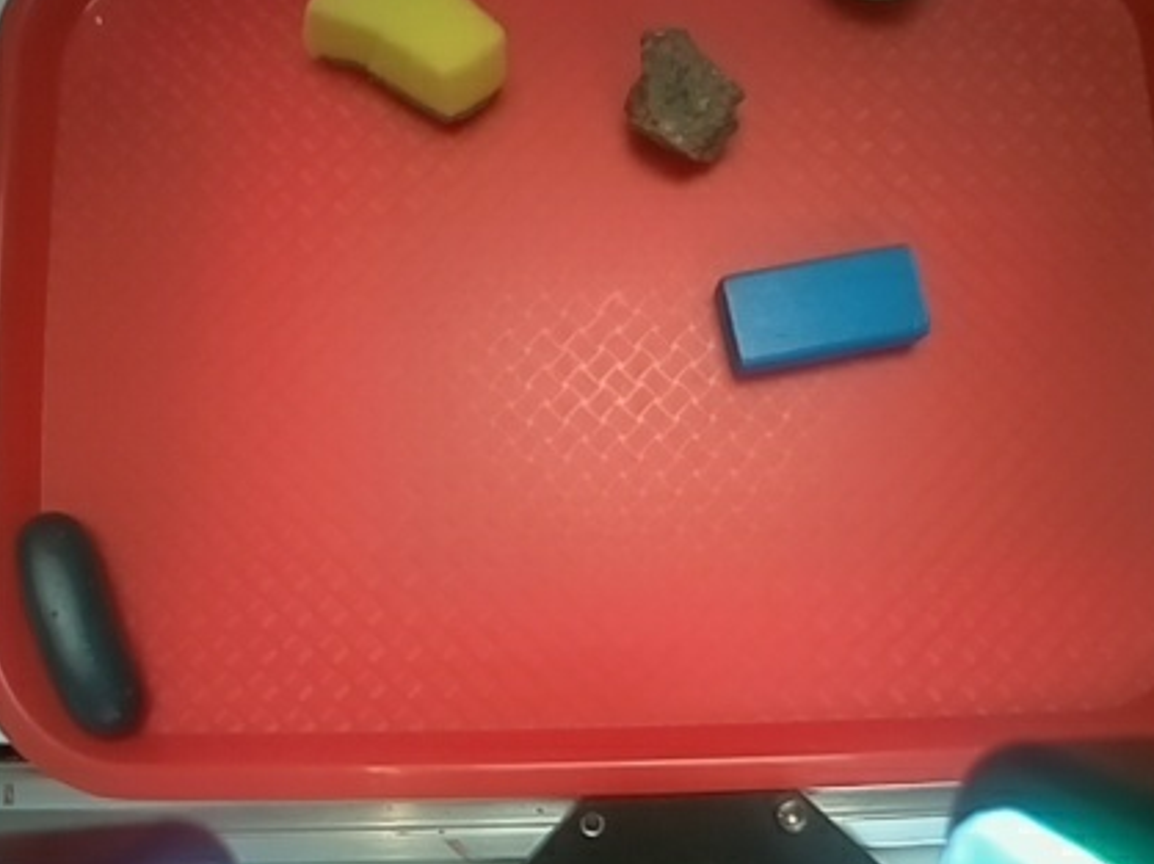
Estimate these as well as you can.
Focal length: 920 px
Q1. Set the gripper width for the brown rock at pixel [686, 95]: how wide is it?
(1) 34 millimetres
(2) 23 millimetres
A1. (1) 34 millimetres

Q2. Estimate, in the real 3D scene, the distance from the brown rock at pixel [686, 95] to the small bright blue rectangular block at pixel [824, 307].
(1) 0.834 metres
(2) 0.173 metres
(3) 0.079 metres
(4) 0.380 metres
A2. (3) 0.079 metres

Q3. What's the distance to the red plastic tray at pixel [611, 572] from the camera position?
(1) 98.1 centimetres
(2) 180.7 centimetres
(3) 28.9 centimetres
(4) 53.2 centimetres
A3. (3) 28.9 centimetres

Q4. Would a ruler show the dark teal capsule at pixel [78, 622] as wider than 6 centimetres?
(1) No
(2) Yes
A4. (1) No

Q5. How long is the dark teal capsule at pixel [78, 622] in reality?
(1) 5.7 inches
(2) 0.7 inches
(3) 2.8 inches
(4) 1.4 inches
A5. (3) 2.8 inches

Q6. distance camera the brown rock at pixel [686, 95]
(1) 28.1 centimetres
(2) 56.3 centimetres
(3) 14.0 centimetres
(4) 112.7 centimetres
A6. (1) 28.1 centimetres

